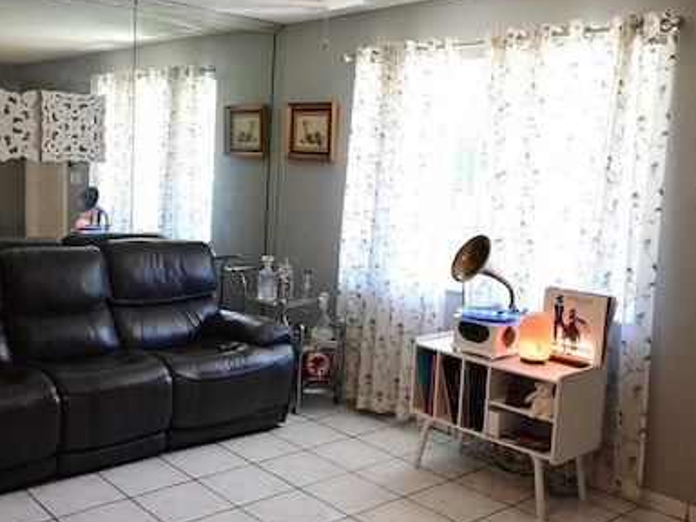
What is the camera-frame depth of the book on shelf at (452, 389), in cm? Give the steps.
Edge pixels: (455, 357), (452, 423)
Physical size across the line of sight ≈ 31.4 cm
Size in the image = √((455 − 452)² + (423 − 357)²) = 66 px
Focal length ≈ 760 px
Distance from the camera = focal length × physical size / size in the image = 760 × 31.4 / 66 = 361.6 cm
